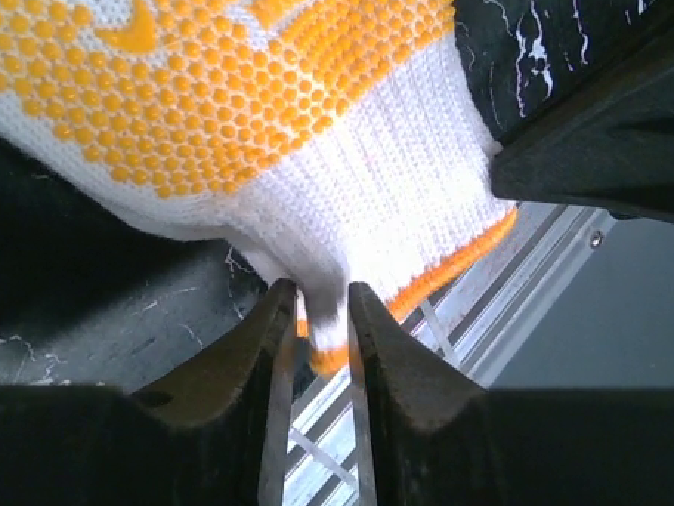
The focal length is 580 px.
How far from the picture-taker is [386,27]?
0.142m

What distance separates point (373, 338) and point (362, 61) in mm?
73

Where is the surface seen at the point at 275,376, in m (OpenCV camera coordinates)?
(-0.009, 0.018, 0.087)

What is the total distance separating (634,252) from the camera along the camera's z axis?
354mm

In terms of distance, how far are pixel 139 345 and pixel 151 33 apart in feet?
0.284

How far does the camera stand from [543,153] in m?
0.152

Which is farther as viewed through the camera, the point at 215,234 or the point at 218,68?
the point at 215,234

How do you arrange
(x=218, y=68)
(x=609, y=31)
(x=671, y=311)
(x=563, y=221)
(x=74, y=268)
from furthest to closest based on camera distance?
(x=671, y=311) → (x=563, y=221) → (x=609, y=31) → (x=74, y=268) → (x=218, y=68)

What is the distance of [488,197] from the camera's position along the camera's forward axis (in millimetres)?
166

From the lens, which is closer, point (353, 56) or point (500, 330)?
point (353, 56)

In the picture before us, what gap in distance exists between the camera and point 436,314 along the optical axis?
0.813 ft

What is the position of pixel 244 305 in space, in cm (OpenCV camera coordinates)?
(-2.9, 1.6, 18.0)

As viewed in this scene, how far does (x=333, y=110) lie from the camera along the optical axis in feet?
0.457

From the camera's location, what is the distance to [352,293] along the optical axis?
0.438 ft

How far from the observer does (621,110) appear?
5.39 inches

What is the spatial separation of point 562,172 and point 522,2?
0.319 ft

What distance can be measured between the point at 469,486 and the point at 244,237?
0.116m

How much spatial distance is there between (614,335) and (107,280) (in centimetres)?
32.8

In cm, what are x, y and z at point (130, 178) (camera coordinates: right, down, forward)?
(-4.4, -1.6, 12.3)

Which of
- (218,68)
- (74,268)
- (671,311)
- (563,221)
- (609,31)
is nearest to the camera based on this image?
(218,68)

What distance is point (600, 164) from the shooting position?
0.150m

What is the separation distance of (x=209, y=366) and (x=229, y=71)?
0.215ft

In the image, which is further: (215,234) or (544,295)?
(544,295)
